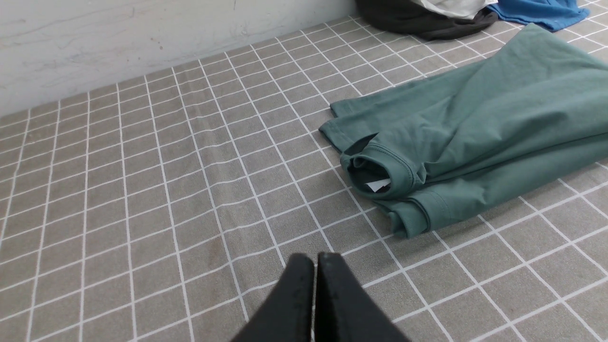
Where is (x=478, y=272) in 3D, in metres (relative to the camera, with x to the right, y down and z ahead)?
(0.150, 0.083, 0.374)

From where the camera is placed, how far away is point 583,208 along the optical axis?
406 millimetres

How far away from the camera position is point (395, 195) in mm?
409

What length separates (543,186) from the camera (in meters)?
0.432

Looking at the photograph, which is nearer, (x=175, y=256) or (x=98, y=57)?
(x=175, y=256)

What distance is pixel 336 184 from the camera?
479 millimetres

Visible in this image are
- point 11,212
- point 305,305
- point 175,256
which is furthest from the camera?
point 11,212

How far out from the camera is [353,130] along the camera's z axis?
0.539 metres

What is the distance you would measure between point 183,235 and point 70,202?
173mm

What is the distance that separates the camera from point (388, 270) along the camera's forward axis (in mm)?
387

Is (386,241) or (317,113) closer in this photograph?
(386,241)

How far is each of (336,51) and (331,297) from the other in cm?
66.4

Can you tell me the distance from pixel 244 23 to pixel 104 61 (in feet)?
0.814

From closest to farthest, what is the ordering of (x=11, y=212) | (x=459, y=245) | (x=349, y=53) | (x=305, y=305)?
(x=305, y=305) → (x=459, y=245) → (x=11, y=212) → (x=349, y=53)

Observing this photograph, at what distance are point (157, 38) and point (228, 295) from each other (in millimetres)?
519

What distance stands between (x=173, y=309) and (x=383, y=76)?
432mm

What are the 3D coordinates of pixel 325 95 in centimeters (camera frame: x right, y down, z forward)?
(2.8, -11.7, 61.7)

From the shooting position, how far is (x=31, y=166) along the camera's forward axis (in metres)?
0.593

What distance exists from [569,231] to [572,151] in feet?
0.287

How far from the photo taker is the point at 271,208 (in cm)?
46.6

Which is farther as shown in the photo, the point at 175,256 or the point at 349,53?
the point at 349,53

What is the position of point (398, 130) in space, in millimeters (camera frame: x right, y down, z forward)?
(100, -50, 465)

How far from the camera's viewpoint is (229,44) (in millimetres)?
783
